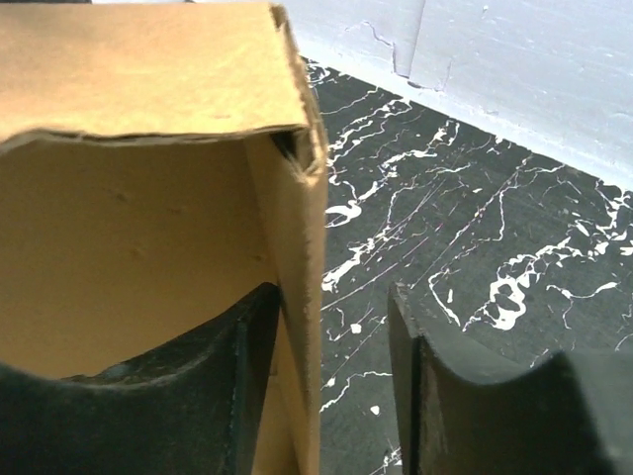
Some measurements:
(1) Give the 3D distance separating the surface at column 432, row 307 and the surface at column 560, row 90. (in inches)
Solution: 9.7
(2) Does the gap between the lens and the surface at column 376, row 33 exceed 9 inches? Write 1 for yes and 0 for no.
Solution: 1
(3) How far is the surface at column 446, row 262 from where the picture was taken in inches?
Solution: 11.1
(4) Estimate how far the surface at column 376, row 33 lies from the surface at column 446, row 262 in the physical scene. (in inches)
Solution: 11.7
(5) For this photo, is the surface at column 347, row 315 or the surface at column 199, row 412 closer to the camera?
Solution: surface at column 199, row 412
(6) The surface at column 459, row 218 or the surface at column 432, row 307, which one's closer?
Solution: surface at column 432, row 307
